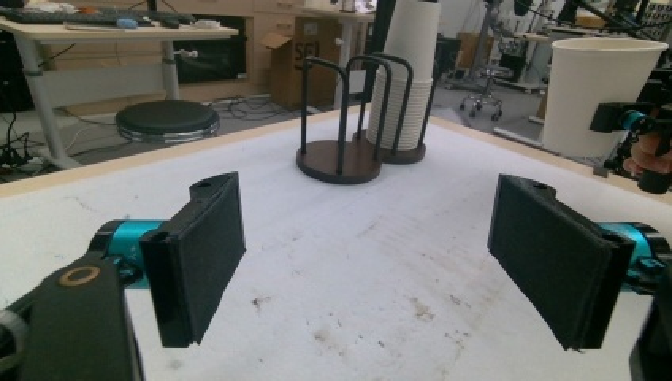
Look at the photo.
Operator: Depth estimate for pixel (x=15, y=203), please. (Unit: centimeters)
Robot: 30 cm
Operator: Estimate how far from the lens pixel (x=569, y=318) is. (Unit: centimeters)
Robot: 7 cm
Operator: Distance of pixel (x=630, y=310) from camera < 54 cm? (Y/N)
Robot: Y
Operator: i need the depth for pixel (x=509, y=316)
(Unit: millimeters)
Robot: 248 mm
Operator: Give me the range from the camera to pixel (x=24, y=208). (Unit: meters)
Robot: 0.30 m
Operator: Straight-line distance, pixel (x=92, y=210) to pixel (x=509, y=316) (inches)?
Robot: 14 in
